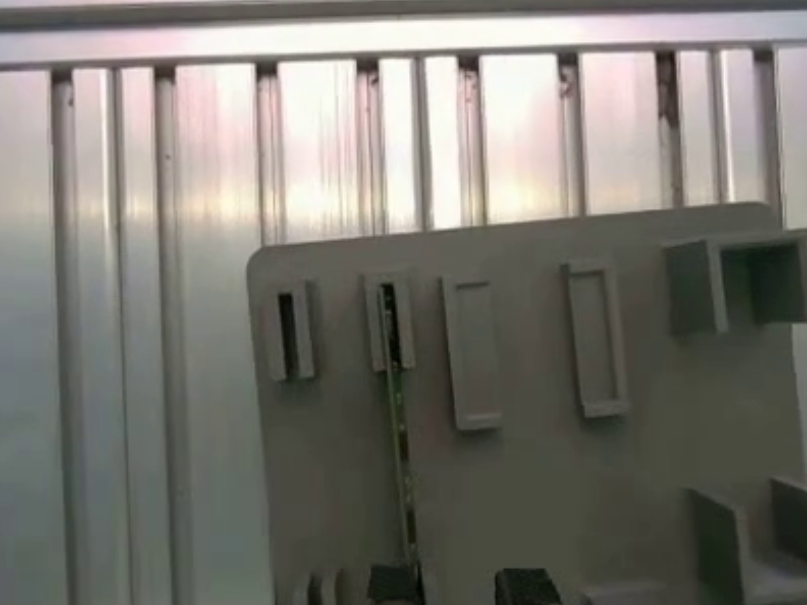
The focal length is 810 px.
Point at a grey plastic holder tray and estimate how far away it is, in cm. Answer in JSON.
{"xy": [598, 381], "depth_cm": 30.0}
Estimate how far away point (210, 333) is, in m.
0.311
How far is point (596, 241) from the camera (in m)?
0.311
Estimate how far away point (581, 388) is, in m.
0.300
